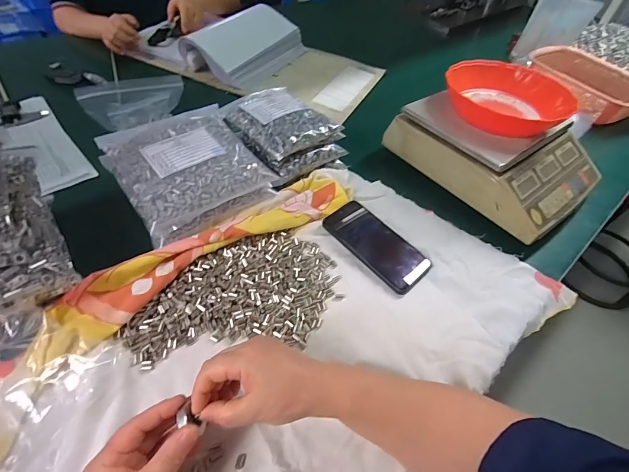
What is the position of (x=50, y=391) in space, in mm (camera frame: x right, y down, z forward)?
(-263, 154, 348)

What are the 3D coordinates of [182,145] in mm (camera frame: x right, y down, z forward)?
(-193, -133, 492)

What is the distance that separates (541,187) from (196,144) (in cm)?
54.5

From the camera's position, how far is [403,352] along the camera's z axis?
39.5 centimetres

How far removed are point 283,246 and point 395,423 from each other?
0.27m

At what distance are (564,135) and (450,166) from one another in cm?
23.6

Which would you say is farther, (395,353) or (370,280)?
(370,280)

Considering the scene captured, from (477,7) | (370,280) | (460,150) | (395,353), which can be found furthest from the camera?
(477,7)

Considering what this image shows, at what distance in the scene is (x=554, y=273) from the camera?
0.49 meters

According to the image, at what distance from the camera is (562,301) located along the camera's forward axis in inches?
17.86

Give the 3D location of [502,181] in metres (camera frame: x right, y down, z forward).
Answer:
(0.289, -0.084, 0.489)

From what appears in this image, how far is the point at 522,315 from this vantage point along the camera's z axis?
16.95 inches

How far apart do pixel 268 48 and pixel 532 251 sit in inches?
29.19

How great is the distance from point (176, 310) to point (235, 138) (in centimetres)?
27.7

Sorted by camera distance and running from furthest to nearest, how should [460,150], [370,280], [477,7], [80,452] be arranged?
[477,7], [460,150], [370,280], [80,452]

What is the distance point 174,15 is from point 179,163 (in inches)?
26.06

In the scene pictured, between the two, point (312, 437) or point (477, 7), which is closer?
point (312, 437)

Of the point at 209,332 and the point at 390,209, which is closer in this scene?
the point at 209,332

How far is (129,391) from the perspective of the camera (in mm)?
361

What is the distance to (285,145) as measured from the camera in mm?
508

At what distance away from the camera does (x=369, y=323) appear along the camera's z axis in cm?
42.2

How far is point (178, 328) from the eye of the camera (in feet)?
1.31

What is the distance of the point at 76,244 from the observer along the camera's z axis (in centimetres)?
52.8
